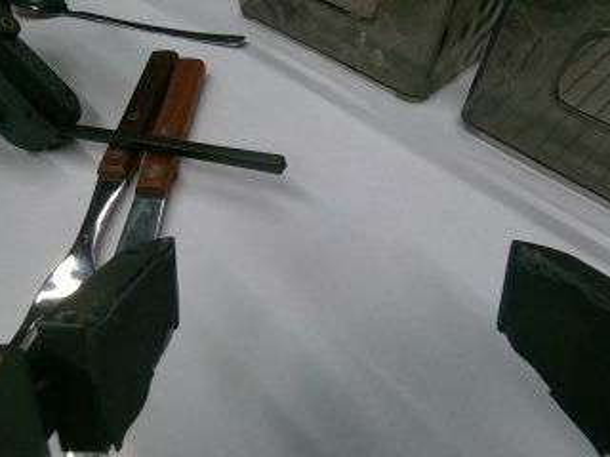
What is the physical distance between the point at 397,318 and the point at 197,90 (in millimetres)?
153

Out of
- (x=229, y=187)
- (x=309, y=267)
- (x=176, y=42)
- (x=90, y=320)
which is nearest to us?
(x=90, y=320)

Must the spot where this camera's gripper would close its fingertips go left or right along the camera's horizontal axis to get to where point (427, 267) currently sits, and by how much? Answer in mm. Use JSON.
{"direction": "right", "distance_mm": 40}

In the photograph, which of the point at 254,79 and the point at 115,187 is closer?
the point at 115,187

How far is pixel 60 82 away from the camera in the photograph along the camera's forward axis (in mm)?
191

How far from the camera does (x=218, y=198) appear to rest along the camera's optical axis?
178 millimetres

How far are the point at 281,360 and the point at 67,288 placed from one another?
0.262 ft

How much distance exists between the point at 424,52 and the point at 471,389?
156 mm

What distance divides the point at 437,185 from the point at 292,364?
0.103 meters

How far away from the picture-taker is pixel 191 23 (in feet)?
0.895

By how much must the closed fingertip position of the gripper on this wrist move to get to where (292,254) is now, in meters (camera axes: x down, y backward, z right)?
(0.004, -0.049, -0.012)

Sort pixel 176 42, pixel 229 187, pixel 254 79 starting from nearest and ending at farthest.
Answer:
pixel 229 187 < pixel 254 79 < pixel 176 42

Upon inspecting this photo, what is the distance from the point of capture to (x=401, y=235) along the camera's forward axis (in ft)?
0.550

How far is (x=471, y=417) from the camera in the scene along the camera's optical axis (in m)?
0.125

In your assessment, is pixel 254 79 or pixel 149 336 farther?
pixel 254 79

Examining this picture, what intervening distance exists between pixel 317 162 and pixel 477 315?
9.4 cm

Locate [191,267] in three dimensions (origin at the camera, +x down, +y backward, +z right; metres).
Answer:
(0.015, -0.156, -0.043)

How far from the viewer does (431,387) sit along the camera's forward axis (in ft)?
0.428

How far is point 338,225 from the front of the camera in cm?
17.0

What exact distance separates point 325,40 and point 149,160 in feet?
0.419

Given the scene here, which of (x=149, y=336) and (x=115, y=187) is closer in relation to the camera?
(x=149, y=336)

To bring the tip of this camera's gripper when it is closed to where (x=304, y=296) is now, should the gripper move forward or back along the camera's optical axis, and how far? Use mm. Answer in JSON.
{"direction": "forward", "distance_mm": 37}

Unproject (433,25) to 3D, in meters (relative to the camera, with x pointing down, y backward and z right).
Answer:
(-0.095, -0.194, 0.060)

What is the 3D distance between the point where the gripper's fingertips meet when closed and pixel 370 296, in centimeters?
4.5

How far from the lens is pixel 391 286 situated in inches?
6.02

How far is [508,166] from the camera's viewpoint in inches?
7.59

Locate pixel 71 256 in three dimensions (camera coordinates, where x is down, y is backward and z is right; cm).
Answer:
(1.1, -15.5, -8.9)
